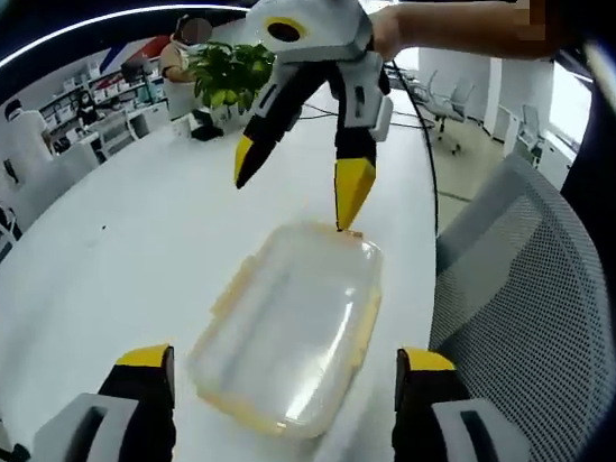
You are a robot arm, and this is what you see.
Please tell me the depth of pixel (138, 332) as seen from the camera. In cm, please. 20.7 centimeters.
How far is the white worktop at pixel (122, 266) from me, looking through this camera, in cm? Estimated at 28.4 centimeters.
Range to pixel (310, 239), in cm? I'd say 31.7 centimeters.
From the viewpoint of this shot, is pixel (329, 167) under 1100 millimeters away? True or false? true
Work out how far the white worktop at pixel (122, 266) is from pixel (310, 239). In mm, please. Close to 294 millimeters.
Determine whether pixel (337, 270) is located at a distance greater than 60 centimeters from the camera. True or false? false
